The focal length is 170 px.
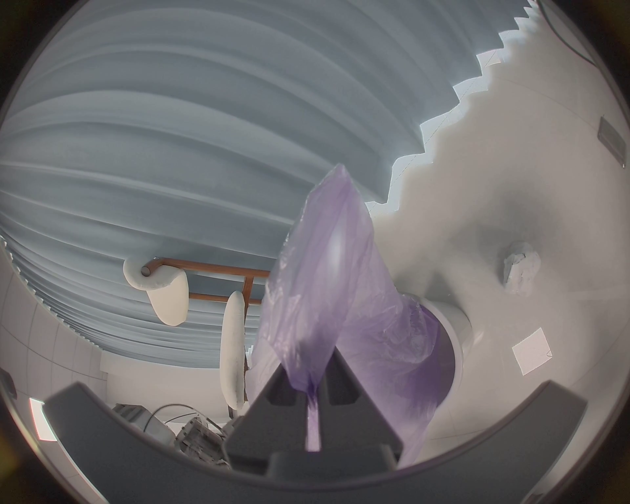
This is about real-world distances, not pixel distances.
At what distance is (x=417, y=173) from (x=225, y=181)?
0.576 metres

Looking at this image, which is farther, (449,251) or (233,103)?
(449,251)

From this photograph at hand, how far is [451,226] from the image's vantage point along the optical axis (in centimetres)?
36.5

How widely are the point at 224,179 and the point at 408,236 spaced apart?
21.70 inches

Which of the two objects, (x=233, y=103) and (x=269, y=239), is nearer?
(x=233, y=103)

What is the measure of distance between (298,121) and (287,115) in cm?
2.9

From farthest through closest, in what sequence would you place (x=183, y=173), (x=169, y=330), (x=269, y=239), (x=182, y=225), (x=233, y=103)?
(x=169, y=330)
(x=269, y=239)
(x=182, y=225)
(x=183, y=173)
(x=233, y=103)

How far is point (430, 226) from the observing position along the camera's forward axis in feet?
1.371

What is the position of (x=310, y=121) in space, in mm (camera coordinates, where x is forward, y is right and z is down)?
(356, -8, -322)

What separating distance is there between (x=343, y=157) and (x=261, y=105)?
241 millimetres

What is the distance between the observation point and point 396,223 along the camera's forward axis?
52.6cm

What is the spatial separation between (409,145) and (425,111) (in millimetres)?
125

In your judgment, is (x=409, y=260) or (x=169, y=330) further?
(x=169, y=330)

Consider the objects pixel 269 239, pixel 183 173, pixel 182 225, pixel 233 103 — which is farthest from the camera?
pixel 269 239

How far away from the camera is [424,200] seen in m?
0.440

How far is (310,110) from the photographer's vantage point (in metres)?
0.344

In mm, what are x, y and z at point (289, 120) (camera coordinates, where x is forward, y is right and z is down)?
(334, -57, -307)

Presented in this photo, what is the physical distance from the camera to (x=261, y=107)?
29.7 centimetres

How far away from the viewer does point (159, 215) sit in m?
0.411

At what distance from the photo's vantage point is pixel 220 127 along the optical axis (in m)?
0.290

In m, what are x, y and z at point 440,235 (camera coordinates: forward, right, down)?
(0.389, 0.338, -0.046)

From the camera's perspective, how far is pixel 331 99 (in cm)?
33.0

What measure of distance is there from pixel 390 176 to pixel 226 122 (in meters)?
0.507
